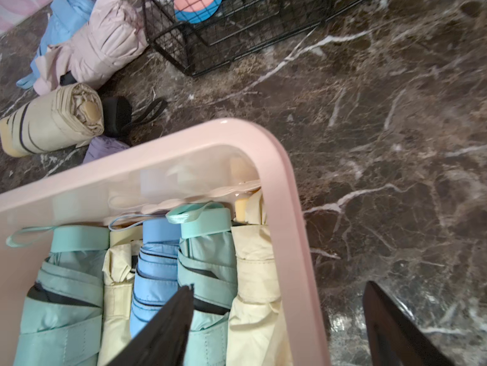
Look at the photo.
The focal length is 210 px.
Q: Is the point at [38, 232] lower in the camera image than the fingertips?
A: no
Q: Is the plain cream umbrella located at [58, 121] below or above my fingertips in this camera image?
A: above
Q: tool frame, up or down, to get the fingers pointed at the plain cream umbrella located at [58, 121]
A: up
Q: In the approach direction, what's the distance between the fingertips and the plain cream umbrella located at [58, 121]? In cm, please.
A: 18.5
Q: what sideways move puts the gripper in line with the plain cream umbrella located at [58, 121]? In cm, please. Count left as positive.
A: 25.2
